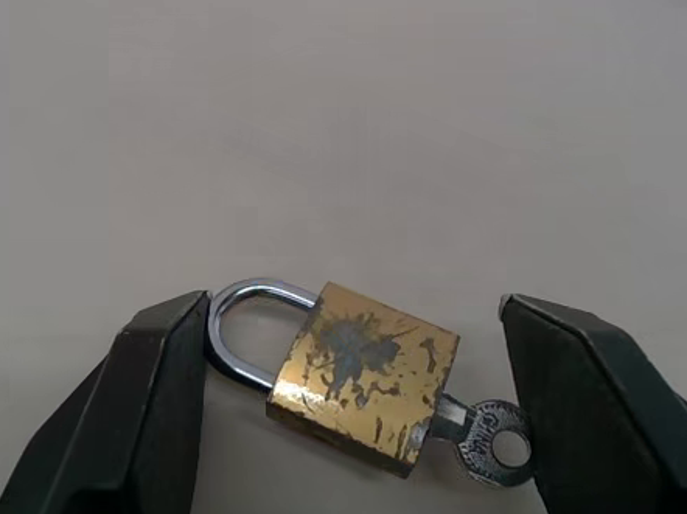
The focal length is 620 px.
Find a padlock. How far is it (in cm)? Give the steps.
Position in the image: (361, 381)
Opposite edges: (345, 450), (402, 312)
Apparent size = √((402 - 345)² + (450 - 312)²) = 149 px
Real size ≈ 2.4 cm
Depth = focal length × real size / apparent size = 620 × 2.4 / 149 = 10.0 cm
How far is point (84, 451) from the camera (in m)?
0.063
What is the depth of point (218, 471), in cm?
9.8
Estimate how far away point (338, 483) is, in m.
0.101
